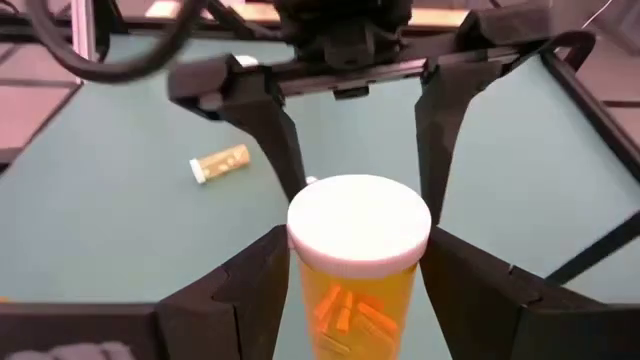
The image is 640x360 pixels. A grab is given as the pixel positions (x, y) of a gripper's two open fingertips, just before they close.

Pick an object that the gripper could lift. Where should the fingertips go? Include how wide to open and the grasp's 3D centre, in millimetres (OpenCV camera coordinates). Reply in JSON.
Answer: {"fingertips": [[186, 181], [255, 151]], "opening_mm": 85, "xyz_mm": [-114, -18, 370]}

